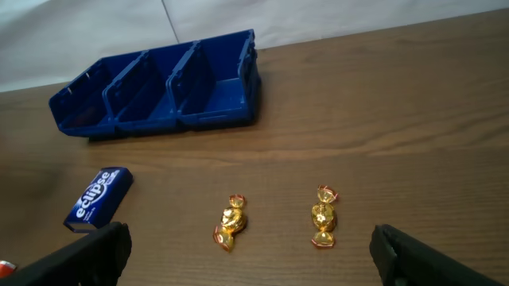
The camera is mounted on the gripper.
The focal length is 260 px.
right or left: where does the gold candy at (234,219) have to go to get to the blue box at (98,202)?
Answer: left
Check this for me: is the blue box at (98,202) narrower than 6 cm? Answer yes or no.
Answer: yes
